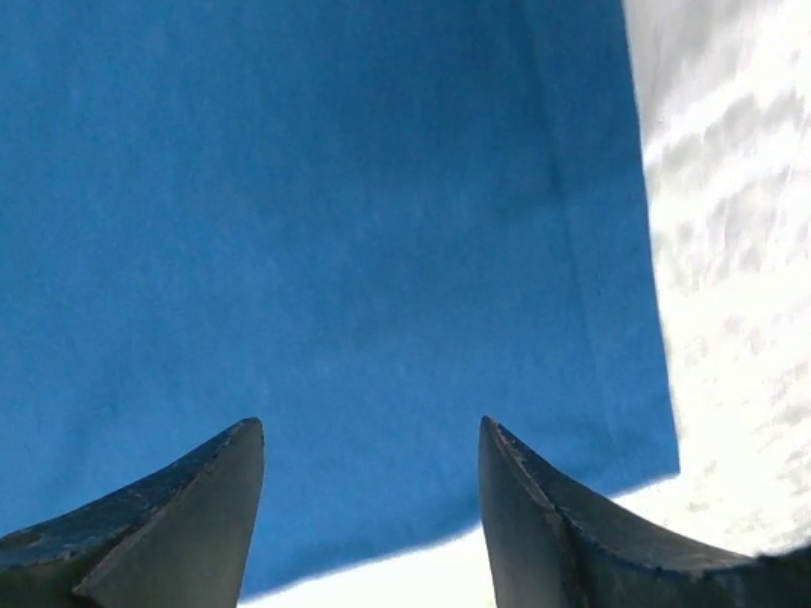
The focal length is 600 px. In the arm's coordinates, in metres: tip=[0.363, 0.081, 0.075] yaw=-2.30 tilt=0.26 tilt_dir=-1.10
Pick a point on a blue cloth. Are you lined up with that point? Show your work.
Blue cloth: at (352, 223)
Going straight down, the gripper lands at: (357, 307)
Offset right in the picture ~ 0.000 m
Offset up in the picture ~ 0.030 m
Picture right, in the arm's axes = (cos(yaw), sin(yaw)) = (cos(-2.30), sin(-2.30)) = (-0.666, -0.746)
Picture up, in the arm's axes = (-sin(yaw), cos(yaw)) = (0.746, -0.666)
Move = offset right * picture right + offset up * picture up = 0.000 * (-0.666, -0.746) + 0.030 * (0.746, -0.666) = (0.022, -0.020) m
New position = tip + move = (0.363, 0.081) + (0.022, -0.020) = (0.385, 0.061) m
Length of the move = sqrt(0.022**2 + (-0.020)**2) = 0.030 m
Lined up (within 0.02 m)? 0.030 >= 0.02, so no
